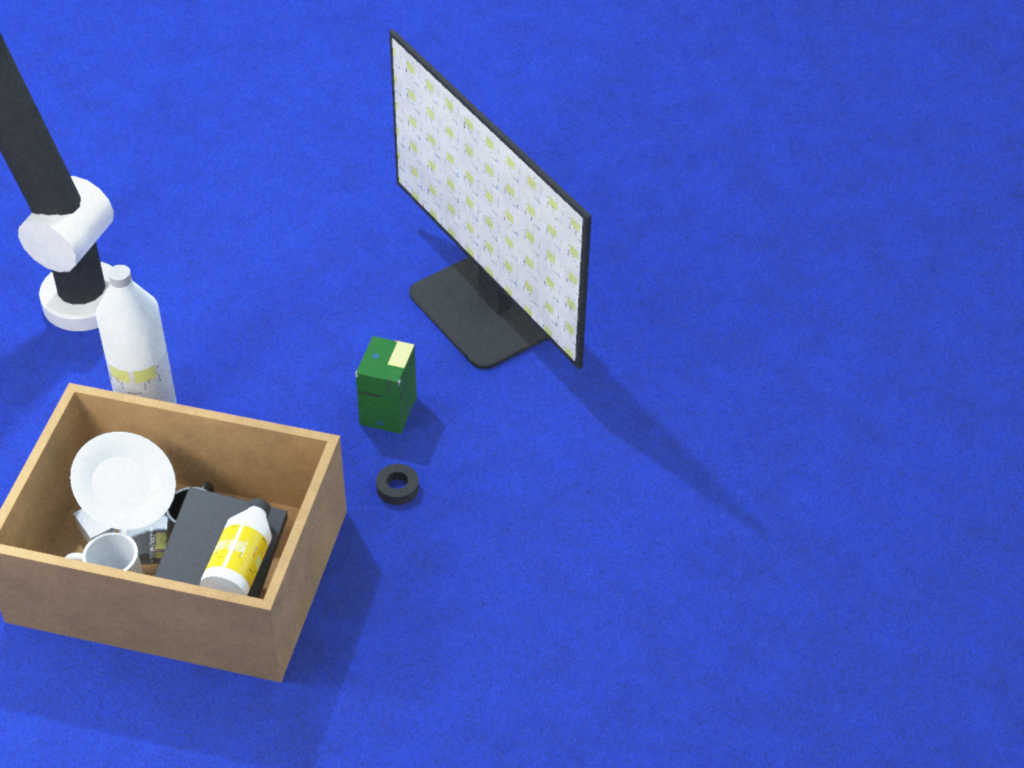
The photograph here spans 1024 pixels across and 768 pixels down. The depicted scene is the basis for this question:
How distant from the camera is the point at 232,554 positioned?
2.378 meters

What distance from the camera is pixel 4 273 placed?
2.966m

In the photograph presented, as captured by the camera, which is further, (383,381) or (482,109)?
(482,109)

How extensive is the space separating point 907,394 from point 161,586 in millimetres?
1184

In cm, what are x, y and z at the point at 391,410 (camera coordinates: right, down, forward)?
(-17.9, 3.9, 271.2)

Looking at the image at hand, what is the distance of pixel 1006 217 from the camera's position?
3.082 meters

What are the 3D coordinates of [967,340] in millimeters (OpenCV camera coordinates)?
(722, -69, 2891)

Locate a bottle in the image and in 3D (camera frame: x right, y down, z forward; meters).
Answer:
(134, 339), at (-0.532, -0.063, 2.572)

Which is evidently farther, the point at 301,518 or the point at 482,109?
the point at 482,109

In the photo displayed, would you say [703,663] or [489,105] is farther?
[489,105]

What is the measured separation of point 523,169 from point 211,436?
0.580 metres

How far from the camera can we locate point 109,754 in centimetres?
237.8

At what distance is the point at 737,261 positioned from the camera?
9.856ft

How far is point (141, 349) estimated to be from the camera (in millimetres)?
2591

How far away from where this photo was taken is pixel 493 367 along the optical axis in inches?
111.83

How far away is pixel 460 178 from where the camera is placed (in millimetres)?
2774

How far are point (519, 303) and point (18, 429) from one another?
0.780 m

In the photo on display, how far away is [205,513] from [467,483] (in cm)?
40.5
